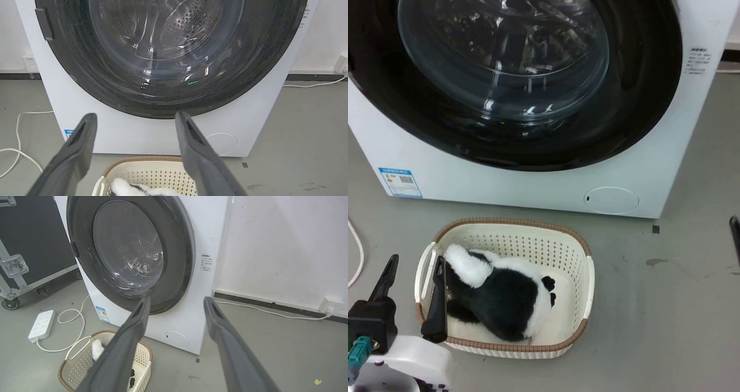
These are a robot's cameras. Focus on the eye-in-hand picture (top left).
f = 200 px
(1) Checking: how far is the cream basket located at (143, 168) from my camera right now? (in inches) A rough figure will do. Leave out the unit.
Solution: 20
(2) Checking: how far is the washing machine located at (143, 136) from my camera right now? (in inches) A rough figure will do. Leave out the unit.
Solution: 24
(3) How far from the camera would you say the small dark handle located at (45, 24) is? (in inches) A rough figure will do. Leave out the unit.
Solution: 14
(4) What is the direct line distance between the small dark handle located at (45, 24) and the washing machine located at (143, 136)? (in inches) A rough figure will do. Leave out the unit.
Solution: 15
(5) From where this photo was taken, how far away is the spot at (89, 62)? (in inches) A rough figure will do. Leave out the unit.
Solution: 16
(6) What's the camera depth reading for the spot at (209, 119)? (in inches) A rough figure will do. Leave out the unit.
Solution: 23
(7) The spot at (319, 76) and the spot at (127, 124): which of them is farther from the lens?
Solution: spot at (319, 76)
